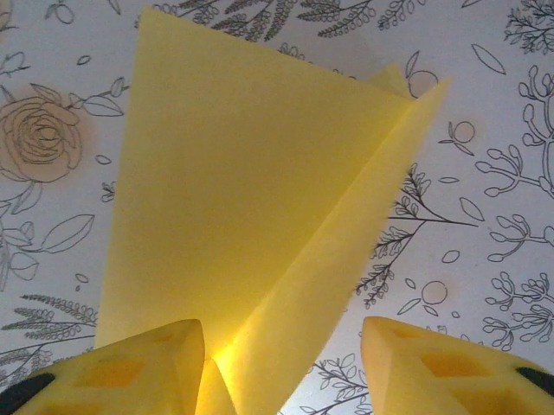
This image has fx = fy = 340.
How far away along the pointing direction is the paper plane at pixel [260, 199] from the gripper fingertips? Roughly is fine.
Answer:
3 cm.
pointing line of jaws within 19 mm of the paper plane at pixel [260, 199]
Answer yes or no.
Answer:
No.
